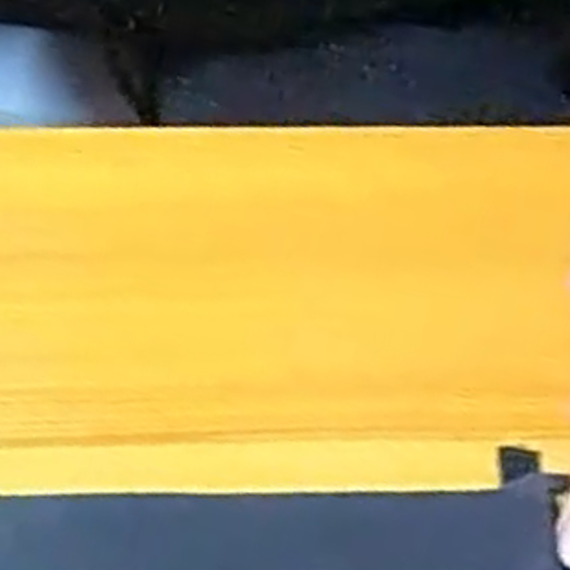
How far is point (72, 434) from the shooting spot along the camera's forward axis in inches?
9.65

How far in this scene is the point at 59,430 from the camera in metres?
0.245

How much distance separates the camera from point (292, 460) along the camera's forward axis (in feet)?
0.825

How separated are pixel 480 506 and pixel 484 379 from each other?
2.8 cm

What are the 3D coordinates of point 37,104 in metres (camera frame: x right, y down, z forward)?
(-0.106, -0.077, 0.500)

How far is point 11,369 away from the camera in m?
0.249

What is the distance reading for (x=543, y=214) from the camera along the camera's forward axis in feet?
0.925

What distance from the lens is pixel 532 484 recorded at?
251 mm

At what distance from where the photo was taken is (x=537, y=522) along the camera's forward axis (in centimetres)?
24.6

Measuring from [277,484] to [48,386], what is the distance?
0.171 ft

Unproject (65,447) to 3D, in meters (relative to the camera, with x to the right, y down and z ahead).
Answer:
(-0.045, 0.033, 0.244)

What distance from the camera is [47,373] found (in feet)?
0.820

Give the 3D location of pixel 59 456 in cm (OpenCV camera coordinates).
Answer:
(-4.6, 3.5, 24.2)

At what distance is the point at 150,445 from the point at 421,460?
0.187 ft

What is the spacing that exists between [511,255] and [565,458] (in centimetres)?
5.0

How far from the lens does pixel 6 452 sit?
0.241 m
